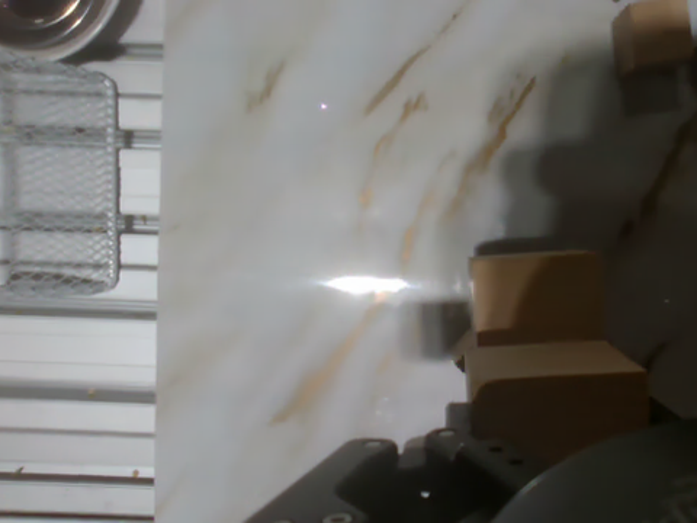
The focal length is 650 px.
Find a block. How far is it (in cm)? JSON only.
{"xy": [651, 28], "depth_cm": 32.0}
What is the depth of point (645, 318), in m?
0.35
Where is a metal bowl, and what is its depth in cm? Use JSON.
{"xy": [41, 28], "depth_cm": 33.1}
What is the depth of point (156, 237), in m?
0.35
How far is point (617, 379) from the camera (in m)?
0.18
